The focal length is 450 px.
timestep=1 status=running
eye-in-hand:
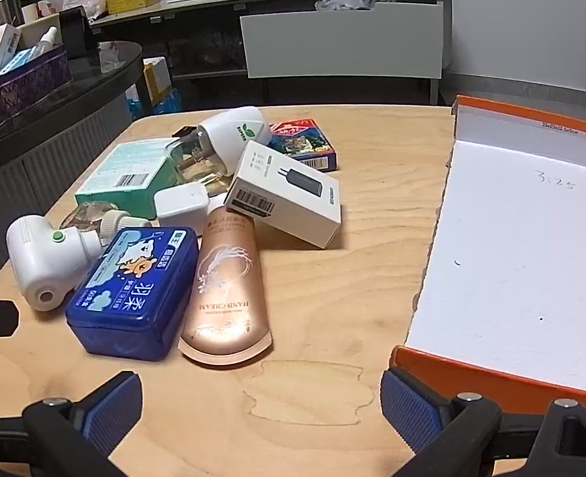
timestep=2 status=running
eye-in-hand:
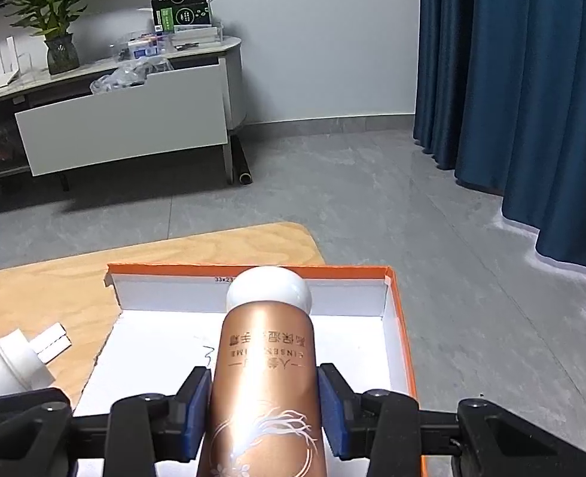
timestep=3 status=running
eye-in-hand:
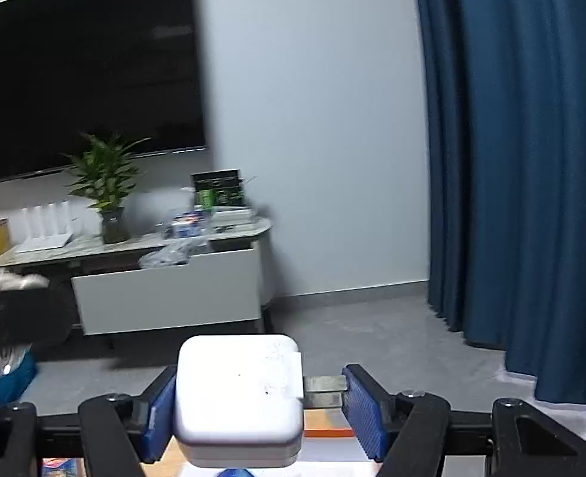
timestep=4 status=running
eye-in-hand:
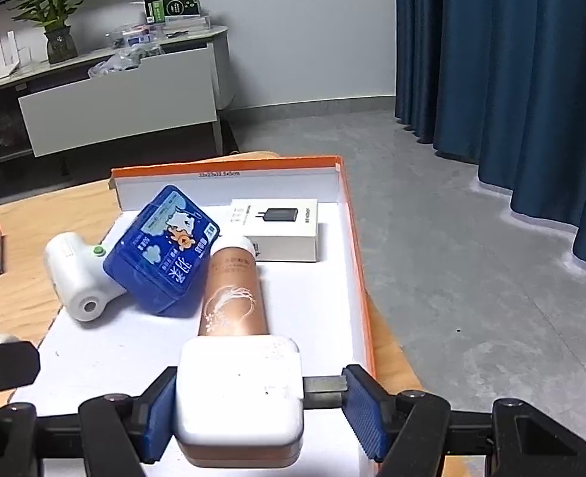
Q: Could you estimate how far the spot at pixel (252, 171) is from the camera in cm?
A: About 41.5 cm.
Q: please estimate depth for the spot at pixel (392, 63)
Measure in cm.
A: Roughly 176.5 cm from the viewpoint.
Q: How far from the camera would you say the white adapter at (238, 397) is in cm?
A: Roughly 11.7 cm from the viewpoint.
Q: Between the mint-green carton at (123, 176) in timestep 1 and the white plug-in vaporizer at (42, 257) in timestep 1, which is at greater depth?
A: The mint-green carton is farther.
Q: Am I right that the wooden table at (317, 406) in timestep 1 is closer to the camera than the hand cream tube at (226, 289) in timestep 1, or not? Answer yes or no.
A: yes
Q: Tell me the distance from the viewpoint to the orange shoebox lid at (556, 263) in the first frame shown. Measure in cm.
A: I'd estimate 27.4 cm.
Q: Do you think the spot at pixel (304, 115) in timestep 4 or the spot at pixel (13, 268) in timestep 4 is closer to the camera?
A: Should be the spot at pixel (13, 268) in timestep 4.
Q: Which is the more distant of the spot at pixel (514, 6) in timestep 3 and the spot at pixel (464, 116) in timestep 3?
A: The spot at pixel (464, 116) in timestep 3 is deeper.
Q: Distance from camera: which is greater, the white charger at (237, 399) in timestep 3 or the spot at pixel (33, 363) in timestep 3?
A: Looks like the spot at pixel (33, 363) in timestep 3.
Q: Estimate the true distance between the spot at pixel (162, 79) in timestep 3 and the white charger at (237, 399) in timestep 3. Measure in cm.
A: Around 168.3 cm, point to point.
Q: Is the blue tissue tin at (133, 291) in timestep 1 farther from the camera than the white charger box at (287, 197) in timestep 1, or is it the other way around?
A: the white charger box
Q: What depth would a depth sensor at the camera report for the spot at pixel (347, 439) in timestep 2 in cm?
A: Its depth is about 9.3 cm.
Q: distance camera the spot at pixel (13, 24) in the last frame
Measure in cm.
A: Maybe 131.2 cm.
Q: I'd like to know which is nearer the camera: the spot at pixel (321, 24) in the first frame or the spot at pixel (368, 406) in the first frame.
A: Should be the spot at pixel (368, 406) in the first frame.
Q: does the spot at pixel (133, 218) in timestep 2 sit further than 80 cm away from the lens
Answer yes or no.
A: yes
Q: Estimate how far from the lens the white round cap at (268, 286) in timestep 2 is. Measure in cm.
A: Close to 14.7 cm.
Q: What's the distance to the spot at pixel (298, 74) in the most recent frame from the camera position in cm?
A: 174.1 cm or so.
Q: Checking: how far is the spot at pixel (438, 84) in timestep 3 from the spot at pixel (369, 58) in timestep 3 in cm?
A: It's about 30.6 cm.
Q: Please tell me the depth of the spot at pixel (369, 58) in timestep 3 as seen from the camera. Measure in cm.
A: Close to 169.6 cm.
